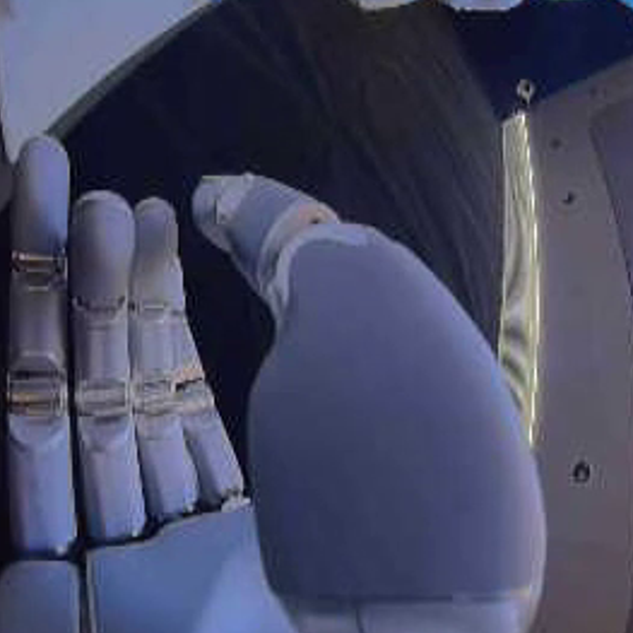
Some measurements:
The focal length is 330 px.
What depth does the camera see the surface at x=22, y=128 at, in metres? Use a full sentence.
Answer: The camera sees the surface at x=22, y=128 at a depth of 0.142 m.
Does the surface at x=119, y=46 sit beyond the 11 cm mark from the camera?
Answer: Yes
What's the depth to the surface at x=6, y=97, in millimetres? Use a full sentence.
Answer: From where the picture was taken, the surface at x=6, y=97 is about 109 mm away.
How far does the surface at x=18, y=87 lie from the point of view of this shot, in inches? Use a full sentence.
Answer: The distance between the lens and the surface at x=18, y=87 is 4.5 in.
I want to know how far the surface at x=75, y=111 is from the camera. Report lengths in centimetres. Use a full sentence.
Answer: The estimated depth of the surface at x=75, y=111 from the camera is 21.3 cm.
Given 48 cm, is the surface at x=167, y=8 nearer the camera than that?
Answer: Yes
